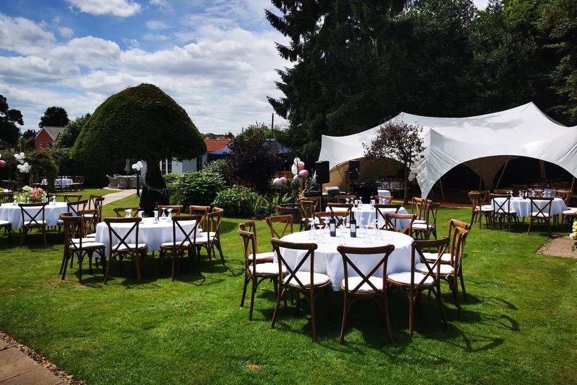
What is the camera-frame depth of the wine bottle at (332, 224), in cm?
502.3
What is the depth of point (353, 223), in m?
5.062
